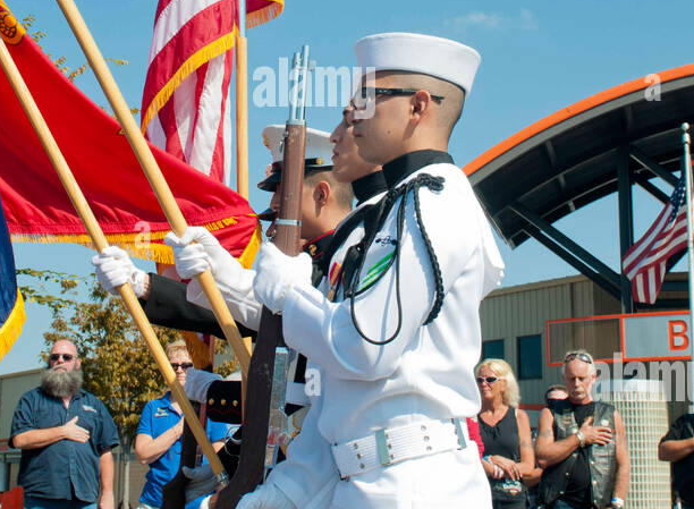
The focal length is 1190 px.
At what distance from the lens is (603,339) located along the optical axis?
24073 millimetres

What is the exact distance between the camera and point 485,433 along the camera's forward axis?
815 cm

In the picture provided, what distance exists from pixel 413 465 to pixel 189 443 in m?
2.70

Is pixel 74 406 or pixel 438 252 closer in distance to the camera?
pixel 438 252

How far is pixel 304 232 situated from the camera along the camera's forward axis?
497 centimetres

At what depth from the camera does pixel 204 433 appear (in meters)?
4.17

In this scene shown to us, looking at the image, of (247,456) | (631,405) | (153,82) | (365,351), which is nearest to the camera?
(365,351)

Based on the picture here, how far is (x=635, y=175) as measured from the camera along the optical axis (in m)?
25.9

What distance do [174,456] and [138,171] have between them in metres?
3.38

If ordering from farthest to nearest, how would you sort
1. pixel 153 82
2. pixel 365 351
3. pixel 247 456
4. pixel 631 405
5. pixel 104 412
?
pixel 631 405 → pixel 104 412 → pixel 153 82 → pixel 247 456 → pixel 365 351

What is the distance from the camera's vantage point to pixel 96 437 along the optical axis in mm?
8298

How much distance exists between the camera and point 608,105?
881 inches

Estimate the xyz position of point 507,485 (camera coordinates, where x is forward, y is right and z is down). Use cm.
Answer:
(806, 106, 152)

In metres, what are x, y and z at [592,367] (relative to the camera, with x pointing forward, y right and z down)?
(8.50, 1.72, 0.79)

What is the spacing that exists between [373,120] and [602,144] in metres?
21.8

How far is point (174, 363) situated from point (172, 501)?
3857 millimetres

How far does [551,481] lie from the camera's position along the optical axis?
830cm

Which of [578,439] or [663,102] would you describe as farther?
[663,102]

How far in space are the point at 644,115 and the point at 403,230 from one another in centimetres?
2145

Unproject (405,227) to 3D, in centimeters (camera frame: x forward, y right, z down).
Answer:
(308, 15, -7)

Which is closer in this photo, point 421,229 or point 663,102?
point 421,229

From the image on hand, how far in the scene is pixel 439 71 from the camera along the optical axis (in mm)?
3439

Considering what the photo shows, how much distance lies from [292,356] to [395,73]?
1122 millimetres
